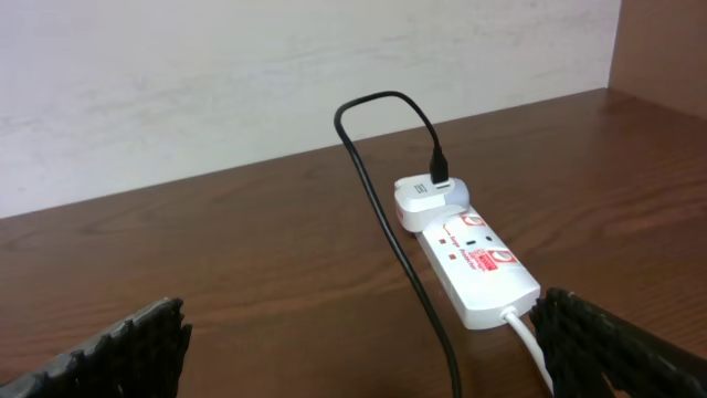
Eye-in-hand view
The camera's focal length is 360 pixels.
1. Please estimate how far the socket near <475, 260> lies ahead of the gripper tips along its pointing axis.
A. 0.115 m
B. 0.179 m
B.
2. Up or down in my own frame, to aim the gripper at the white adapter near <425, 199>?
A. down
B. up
A.
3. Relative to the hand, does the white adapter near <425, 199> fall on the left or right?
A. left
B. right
B.
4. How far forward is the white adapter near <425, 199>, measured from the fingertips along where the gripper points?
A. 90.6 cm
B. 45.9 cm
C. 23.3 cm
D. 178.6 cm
C.
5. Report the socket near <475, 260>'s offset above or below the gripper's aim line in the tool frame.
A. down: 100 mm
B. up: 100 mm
A.
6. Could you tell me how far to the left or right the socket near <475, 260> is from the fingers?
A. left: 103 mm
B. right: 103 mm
B.
